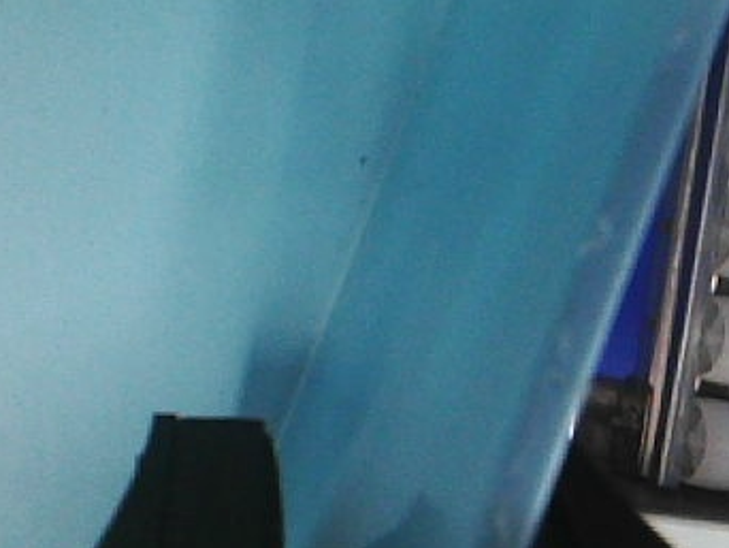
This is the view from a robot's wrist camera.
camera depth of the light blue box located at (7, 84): 176 millimeters
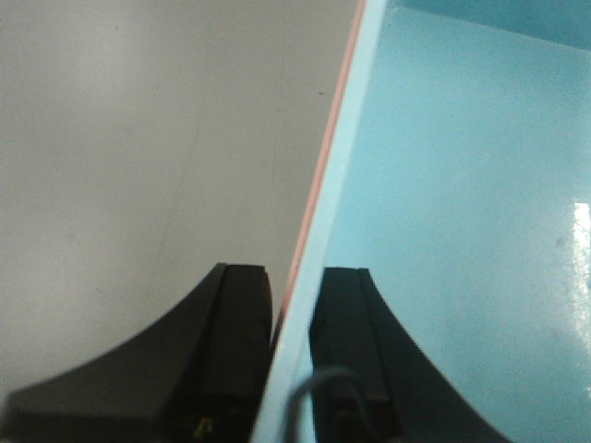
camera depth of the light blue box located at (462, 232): 187 millimeters
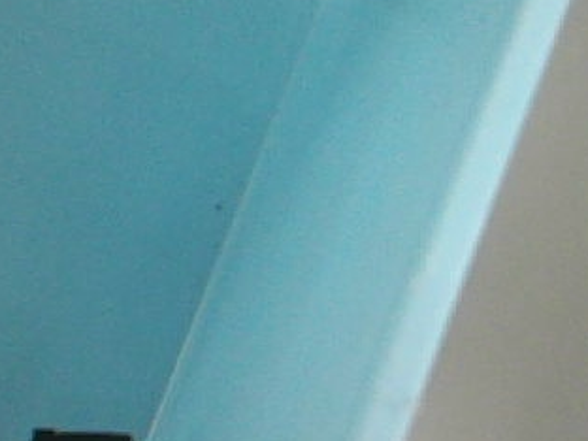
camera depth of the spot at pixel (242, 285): 150 millimeters
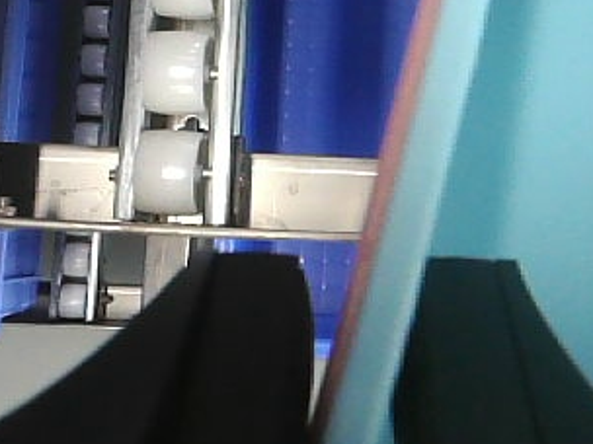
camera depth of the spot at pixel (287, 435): 90 millimeters
